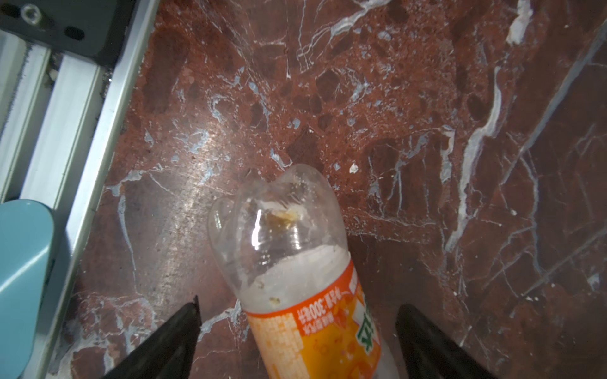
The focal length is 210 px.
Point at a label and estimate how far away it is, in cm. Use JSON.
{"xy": [319, 338], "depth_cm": 8.1}
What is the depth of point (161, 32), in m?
0.136
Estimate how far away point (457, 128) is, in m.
0.148
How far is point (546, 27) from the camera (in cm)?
15.3
